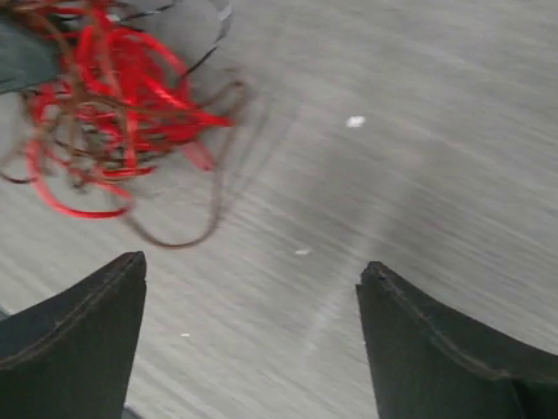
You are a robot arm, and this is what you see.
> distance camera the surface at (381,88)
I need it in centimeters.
21.0
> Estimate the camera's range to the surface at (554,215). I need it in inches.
7.6
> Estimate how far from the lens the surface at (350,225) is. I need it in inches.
8.7
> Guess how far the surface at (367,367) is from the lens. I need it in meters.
0.225
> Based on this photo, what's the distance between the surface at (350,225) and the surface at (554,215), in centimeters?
7.8
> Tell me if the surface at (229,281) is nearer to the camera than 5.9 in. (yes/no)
No.
